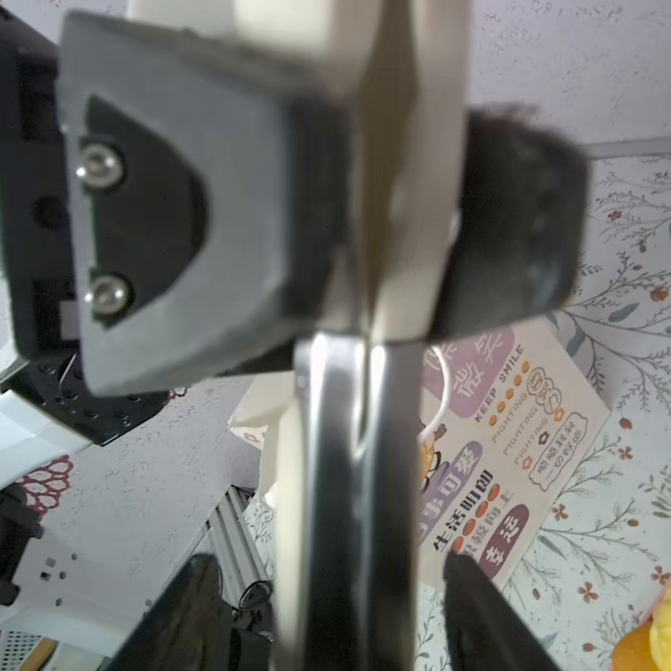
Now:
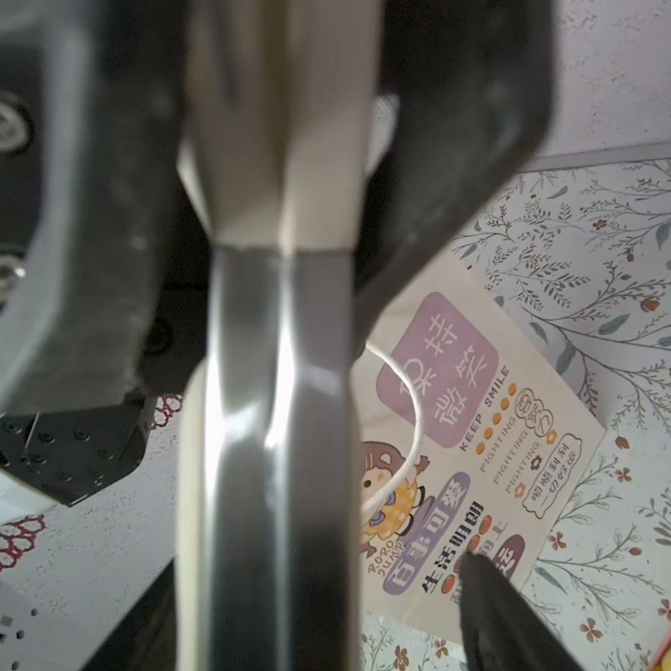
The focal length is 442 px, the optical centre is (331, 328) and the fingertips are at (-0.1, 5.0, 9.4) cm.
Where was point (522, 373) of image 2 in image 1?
[535, 353]
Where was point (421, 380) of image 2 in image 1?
[442, 354]
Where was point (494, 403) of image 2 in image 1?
[508, 379]
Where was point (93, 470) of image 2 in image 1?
[120, 410]
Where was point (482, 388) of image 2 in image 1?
[498, 364]
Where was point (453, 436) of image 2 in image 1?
[469, 407]
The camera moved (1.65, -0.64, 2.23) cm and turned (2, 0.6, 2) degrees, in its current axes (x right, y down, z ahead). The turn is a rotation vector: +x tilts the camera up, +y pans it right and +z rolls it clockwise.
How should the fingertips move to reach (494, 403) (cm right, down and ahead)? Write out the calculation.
Match in image 1: (508, 379)
Lens distortion: small, but non-square pixels can throw off triangulation
Estimated depth: about 30.8 cm
Right of the camera: about 11.4 cm
Down from the camera: about 4.9 cm
Offset = (right, down, depth) - fingertips = (11.4, 4.9, 30.8) - (-0.1, 5.0, 9.4) = (11.5, -0.1, 21.4) cm
Between the fingers? no
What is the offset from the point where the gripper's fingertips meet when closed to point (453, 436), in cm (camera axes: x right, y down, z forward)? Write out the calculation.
Match in image 1: (469, 407)
Lens distortion: small, but non-square pixels can throw off triangulation
Estimated depth: about 29.4 cm
Right of the camera: about 8.1 cm
Down from the camera: about 6.7 cm
Offset = (right, down, depth) - fingertips = (8.1, 6.7, 29.4) - (-0.1, 5.0, 9.4) = (8.2, 1.7, 20.0) cm
Between the fingers? no
